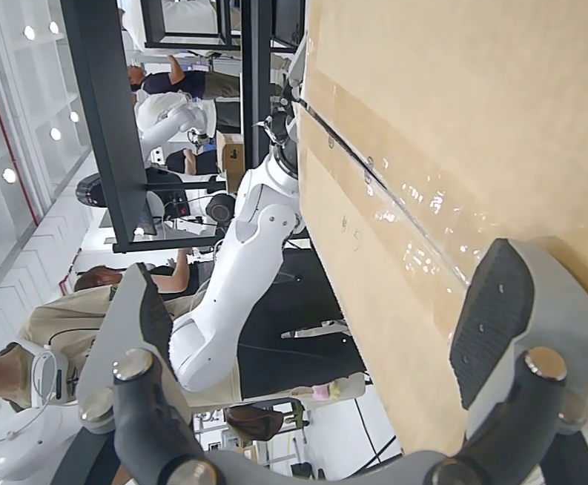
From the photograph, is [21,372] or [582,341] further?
[21,372]

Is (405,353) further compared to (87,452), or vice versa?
(405,353)

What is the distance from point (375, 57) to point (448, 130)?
7.4 centimetres

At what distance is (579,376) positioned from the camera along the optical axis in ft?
0.226

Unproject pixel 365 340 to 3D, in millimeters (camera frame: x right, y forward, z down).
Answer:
(46, 235, 66)

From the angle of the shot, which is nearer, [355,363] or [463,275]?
[463,275]

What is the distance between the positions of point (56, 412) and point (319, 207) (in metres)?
0.543

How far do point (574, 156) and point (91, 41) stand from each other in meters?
0.816

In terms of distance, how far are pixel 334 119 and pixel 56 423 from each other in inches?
23.63

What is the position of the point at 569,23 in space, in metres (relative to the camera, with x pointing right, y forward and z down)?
(0.069, 0.076, -0.055)

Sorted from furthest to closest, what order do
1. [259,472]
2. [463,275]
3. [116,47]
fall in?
[116,47], [463,275], [259,472]

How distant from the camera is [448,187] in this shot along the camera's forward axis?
13.3cm

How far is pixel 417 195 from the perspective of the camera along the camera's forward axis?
0.509 feet

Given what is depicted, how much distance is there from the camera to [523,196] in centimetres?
9.8

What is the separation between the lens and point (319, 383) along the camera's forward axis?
3.095 ft

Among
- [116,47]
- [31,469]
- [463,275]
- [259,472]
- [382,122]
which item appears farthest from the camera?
[116,47]

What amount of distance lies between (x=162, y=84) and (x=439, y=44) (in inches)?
98.85

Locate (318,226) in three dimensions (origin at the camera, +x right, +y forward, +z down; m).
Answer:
(0.020, 0.317, -0.011)

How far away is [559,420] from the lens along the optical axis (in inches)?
2.60

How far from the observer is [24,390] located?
0.958 meters

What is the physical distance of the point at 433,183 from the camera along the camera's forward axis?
142mm

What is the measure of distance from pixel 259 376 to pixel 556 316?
88.6 cm

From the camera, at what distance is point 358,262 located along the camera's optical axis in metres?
0.237
